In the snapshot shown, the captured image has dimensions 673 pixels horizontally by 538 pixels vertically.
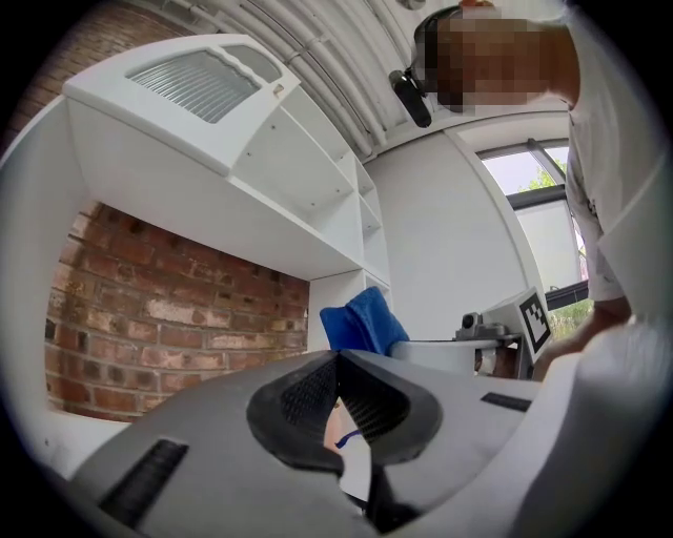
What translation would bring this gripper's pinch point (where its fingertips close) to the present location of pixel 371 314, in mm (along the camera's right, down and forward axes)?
(22, -14, 22)

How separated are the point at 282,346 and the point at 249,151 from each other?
0.67 m

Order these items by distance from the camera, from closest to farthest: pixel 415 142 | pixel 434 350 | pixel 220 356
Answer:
1. pixel 434 350
2. pixel 220 356
3. pixel 415 142

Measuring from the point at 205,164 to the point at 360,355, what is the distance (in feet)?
0.88

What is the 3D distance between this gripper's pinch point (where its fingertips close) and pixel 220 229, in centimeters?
32.6

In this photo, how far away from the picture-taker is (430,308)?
84.8 centimetres

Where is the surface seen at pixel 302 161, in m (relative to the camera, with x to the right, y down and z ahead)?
(-0.113, -0.358, 0.459)

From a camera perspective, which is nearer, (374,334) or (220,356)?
(374,334)

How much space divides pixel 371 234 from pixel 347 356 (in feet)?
2.59

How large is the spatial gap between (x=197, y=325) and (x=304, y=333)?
0.40 meters

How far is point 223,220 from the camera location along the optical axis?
25.2cm

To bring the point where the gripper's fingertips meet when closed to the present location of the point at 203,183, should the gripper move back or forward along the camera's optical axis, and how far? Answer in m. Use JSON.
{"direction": "forward", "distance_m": 0.061}

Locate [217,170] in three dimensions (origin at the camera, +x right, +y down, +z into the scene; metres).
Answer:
(-0.155, -0.129, 0.158)

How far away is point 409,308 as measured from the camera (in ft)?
3.02

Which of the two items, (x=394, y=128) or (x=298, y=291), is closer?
(x=298, y=291)

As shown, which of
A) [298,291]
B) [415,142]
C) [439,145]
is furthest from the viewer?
[415,142]

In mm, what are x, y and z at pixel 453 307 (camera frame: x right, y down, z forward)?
(671, 218, 776)

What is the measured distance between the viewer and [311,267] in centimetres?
47.7

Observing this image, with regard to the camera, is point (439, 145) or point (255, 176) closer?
point (255, 176)

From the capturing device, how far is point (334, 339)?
153mm

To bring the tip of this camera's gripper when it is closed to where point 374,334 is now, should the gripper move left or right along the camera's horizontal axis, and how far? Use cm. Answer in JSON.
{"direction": "right", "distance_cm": 2.4}

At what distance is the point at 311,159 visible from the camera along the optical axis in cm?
45.5

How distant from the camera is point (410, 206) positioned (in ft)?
3.62

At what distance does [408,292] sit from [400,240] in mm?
382

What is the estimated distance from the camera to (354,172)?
0.65 meters

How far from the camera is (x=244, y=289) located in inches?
18.31

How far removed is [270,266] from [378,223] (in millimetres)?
568
